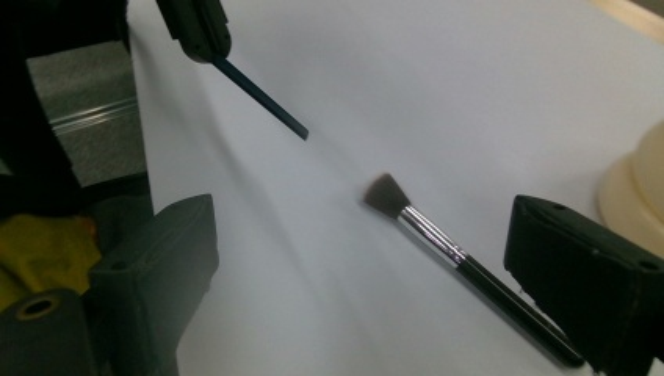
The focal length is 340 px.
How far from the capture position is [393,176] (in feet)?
0.808

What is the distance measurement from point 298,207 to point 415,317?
0.328ft

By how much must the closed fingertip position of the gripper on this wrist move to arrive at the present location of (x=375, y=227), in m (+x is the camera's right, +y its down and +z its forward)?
(0.019, 0.020, 0.110)

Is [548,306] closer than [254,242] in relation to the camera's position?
Yes

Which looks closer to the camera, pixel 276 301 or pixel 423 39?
pixel 276 301

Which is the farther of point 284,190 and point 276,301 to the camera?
point 284,190

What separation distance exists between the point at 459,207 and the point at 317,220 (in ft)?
0.319

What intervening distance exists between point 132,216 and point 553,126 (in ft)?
1.312

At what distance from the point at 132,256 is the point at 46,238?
32.0 centimetres

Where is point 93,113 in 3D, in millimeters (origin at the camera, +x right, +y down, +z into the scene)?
(-908, -279, 1284)

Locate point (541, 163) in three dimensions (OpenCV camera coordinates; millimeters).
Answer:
(157, -17, 254)

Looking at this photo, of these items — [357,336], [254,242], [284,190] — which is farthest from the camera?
[284,190]

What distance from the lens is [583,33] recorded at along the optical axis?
356mm

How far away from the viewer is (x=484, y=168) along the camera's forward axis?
0.824 ft

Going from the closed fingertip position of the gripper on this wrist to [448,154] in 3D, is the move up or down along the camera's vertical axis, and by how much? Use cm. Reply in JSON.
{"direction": "up", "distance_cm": 3.1}

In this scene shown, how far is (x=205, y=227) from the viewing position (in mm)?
84

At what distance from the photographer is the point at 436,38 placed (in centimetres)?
35.0

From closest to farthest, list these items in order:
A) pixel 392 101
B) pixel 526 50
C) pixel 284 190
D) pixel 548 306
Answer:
pixel 548 306 < pixel 284 190 < pixel 392 101 < pixel 526 50

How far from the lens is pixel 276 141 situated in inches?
10.46

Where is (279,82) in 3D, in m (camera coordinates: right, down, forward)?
(-0.047, -0.095, 0.308)

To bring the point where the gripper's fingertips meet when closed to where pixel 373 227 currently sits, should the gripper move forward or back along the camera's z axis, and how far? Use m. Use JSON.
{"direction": "forward", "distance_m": 0.110}

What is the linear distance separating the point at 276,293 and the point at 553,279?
0.150 meters

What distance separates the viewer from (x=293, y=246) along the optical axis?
0.702 feet

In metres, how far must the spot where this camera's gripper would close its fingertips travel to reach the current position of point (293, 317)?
0.106

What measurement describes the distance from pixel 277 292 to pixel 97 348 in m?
0.148

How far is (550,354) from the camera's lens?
178mm

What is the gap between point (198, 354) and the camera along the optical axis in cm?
17.7
